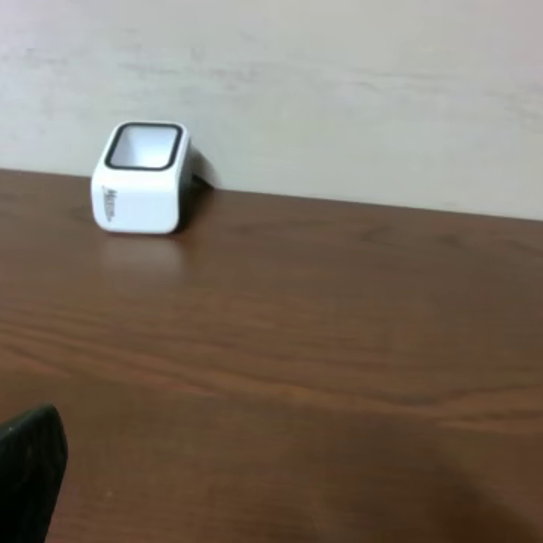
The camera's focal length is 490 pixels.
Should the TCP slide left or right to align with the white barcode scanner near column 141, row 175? left
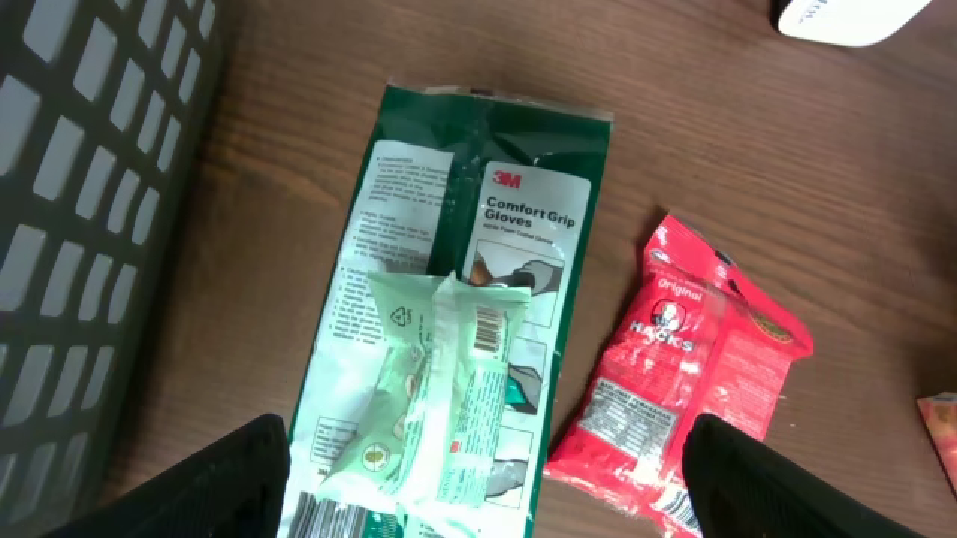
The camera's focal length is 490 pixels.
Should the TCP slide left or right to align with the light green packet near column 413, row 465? left
